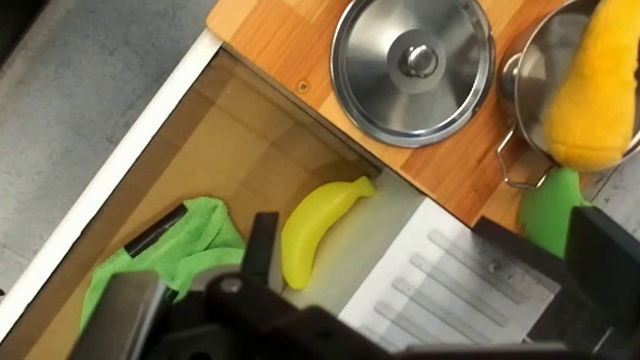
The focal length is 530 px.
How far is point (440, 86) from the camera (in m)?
0.303
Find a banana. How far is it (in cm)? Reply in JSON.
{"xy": [328, 201], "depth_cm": 38.3}
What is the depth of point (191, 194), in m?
0.376
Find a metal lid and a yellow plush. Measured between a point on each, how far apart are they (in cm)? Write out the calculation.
Metal lid: pixel (411, 55), depth ~ 29.7 cm
Yellow plush: pixel (591, 110), depth ~ 28.1 cm
Difference in the image plane ~ 9.8 cm
Depth difference = 29.7 - 28.1 = 1.6 cm
Distance = sqrt(difference in the image plane**2 + depth difference**2) = sqrt(9.8**2 + 1.6**2) = 9.9 cm
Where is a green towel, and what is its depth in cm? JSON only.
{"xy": [200, 244], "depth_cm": 36.9}
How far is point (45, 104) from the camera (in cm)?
80.0
